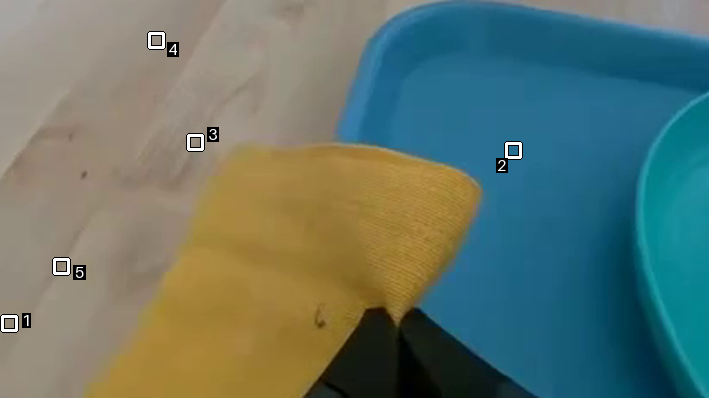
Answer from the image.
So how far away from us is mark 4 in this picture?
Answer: I'd say 30.2 centimeters.
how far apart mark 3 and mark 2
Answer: The distance is about 14.8 centimeters.
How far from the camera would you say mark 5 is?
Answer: 20.8 centimeters from the camera.
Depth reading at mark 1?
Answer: Somewhere near 19.1 centimeters.
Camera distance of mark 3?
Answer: Its depth is about 25.6 centimeters.
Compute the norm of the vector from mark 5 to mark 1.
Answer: 2.7 centimeters
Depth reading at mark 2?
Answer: 26.8 centimeters, roughly.
